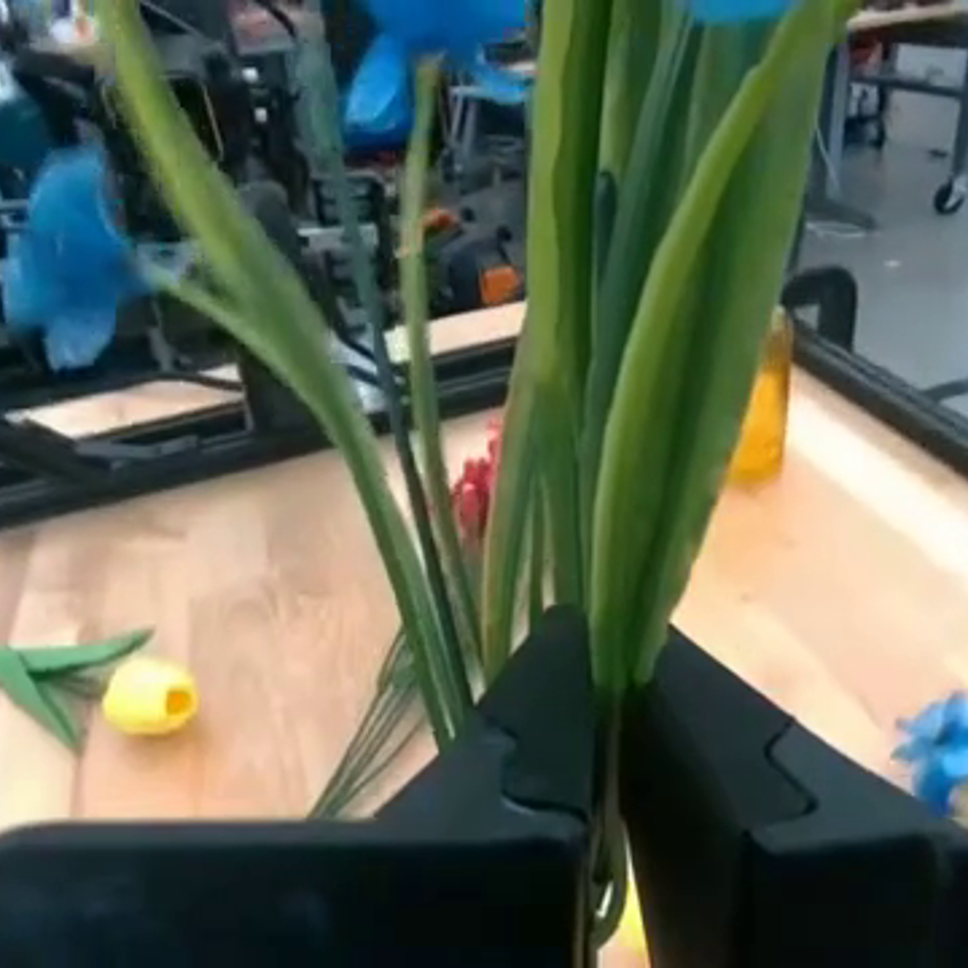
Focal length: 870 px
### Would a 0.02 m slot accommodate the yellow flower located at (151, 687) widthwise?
Nope

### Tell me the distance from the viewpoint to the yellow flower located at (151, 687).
0.39 m

